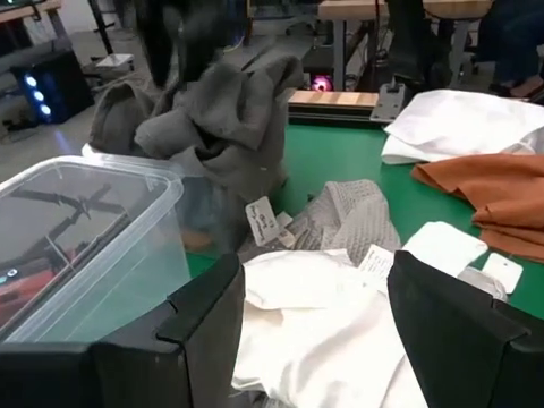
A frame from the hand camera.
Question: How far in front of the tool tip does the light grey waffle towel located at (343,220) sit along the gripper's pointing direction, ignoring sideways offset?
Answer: 334 mm

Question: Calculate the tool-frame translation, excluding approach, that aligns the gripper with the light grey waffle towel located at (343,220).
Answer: Right by 68 mm and down by 118 mm

